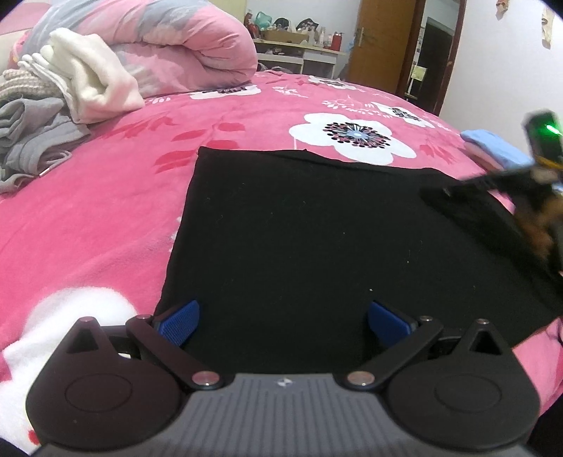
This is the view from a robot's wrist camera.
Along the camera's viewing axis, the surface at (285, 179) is 26.4 cm out.
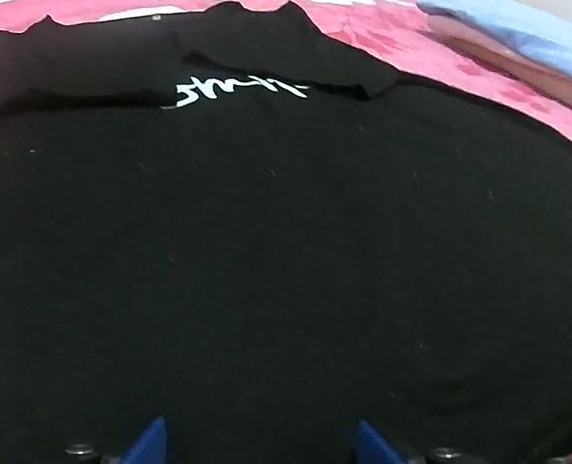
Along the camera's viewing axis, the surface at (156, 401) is 15.7 cm out.
